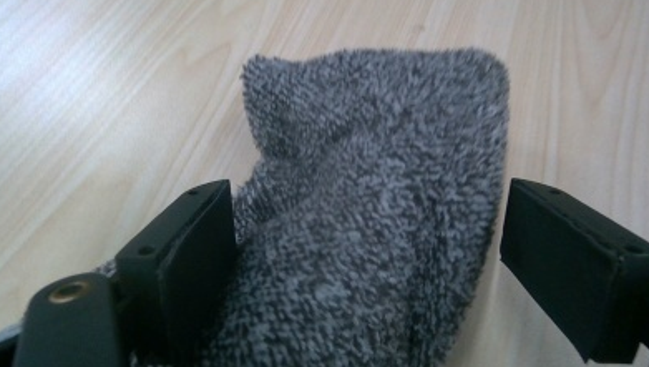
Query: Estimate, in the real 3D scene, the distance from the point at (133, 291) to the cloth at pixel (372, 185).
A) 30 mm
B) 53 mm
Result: B
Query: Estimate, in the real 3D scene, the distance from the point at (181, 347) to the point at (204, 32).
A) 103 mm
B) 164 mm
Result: B
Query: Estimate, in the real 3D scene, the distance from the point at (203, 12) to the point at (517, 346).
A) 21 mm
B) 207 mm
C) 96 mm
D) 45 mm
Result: B
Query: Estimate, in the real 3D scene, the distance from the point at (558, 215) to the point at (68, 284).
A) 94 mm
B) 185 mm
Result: A
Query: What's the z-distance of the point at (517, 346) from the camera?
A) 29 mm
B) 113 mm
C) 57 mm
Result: B
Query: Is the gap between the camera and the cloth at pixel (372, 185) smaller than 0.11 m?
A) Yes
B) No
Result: A
